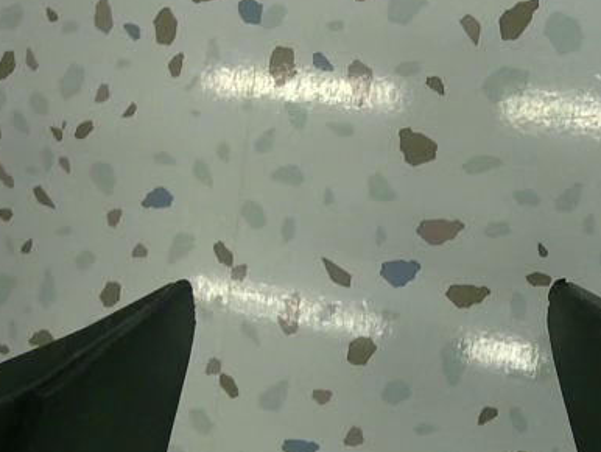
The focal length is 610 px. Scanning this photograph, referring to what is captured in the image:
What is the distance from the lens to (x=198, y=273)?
32.2cm

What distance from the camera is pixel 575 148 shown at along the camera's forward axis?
24.1 centimetres

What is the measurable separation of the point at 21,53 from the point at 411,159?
238 mm

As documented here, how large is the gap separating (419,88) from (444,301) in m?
0.096

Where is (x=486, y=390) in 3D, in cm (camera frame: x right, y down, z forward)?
(8.2, 7.2, 26.2)

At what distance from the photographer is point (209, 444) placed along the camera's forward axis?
32.4 centimetres

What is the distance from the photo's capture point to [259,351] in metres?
0.309

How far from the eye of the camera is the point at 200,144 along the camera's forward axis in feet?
1.044

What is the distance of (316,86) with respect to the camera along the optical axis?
0.289 meters

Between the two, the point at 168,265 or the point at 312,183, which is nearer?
the point at 312,183

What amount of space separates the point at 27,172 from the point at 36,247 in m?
0.043

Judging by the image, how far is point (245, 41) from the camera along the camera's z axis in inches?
11.98

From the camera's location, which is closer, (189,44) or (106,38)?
(189,44)

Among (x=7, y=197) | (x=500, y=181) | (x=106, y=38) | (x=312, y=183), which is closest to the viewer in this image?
(x=500, y=181)

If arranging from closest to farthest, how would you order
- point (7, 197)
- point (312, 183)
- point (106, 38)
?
point (312, 183) → point (106, 38) → point (7, 197)

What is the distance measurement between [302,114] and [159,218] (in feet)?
0.317

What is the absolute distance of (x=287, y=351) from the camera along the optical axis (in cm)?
30.2

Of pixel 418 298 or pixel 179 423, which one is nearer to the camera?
pixel 418 298

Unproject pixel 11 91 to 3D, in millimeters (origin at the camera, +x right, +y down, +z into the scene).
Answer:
(-164, -77, 370)

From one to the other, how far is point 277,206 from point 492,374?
0.127 m

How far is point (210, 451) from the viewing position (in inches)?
12.76

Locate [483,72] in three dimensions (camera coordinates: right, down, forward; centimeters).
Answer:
(7.9, -6.6, 25.6)

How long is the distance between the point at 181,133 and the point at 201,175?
0.081ft
